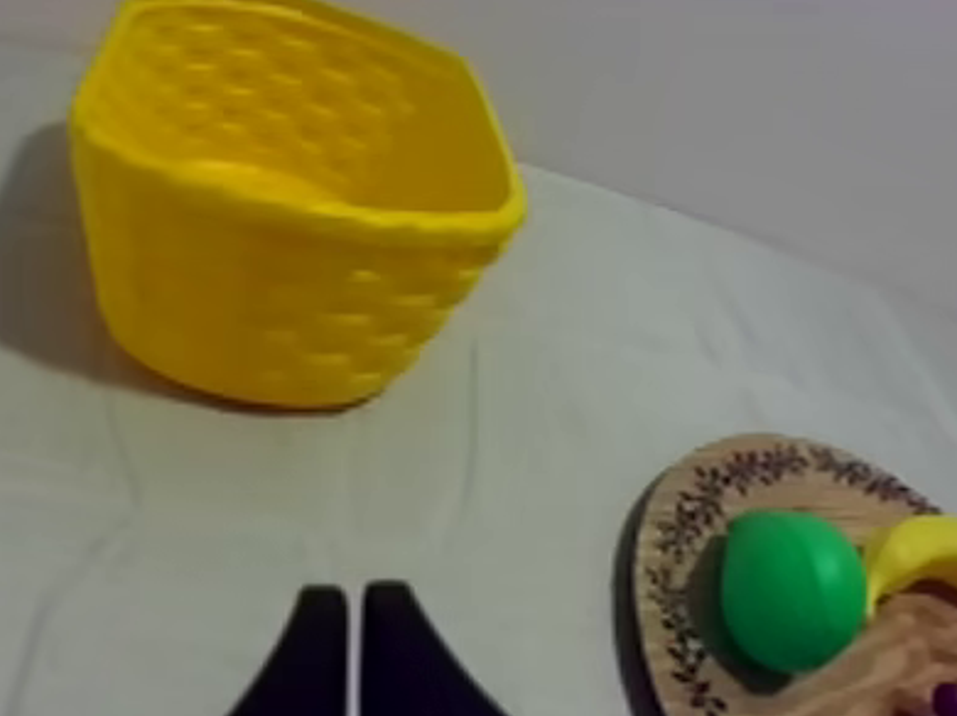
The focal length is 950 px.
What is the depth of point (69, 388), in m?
0.40
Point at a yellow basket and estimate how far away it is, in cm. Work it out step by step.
Position in the image: (349, 268)
Edge pixels: (71, 122), (474, 279)
Apparent size = sqrt((474 - 71)^2 + (279 - 122)^2) = 433 px
Real size: about 17.0 cm
Distance = focal length * real size / apparent size = 950 * 17.0 / 433 = 37.3 cm
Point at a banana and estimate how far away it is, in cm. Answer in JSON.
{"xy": [945, 550], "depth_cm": 43.9}
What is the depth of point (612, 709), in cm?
35.1
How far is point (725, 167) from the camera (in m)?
0.69
